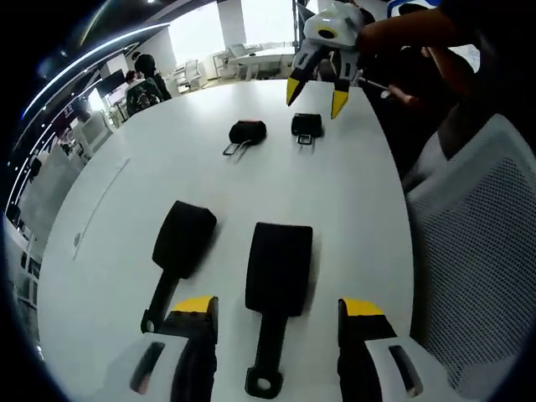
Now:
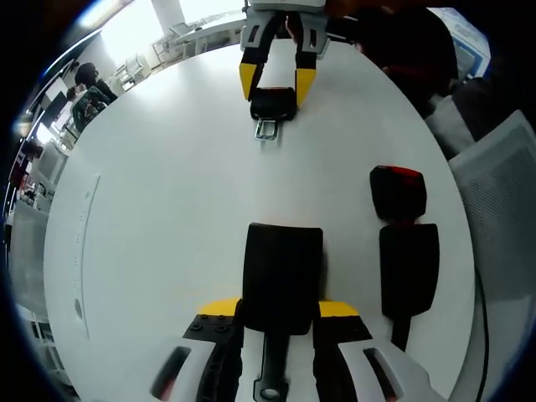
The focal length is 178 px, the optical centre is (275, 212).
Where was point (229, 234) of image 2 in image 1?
hidden
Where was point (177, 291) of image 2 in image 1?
[138, 235]
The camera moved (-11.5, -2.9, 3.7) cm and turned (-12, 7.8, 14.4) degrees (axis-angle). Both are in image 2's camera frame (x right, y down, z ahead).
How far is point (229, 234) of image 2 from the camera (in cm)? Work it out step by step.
Match in image 1: hidden, so can't triangulate
Depth ≈ 14.9 cm
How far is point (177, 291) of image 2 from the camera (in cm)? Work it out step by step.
Match in image 1: (138, 235)
Lens distortion: too large to triangulate
Depth ≈ 13.5 cm
